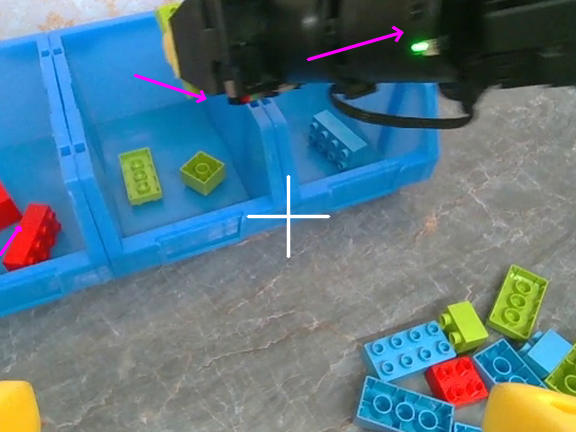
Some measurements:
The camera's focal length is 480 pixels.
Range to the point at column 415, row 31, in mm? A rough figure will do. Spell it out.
one hundred ninety-nine millimetres
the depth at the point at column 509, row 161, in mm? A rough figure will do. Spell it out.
five hundred thirty millimetres
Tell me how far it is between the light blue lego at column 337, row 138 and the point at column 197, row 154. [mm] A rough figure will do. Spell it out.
one hundred forty-one millimetres
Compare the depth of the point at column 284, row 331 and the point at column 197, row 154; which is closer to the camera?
the point at column 284, row 331
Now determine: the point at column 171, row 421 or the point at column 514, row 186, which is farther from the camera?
the point at column 514, row 186
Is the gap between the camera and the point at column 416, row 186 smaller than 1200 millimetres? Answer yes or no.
yes
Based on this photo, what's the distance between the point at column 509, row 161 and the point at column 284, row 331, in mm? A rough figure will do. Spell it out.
three hundred fourteen millimetres
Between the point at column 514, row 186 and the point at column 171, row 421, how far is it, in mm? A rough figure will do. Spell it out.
four hundred millimetres
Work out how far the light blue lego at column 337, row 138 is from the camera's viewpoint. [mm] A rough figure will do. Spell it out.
four hundred eighty-eight millimetres
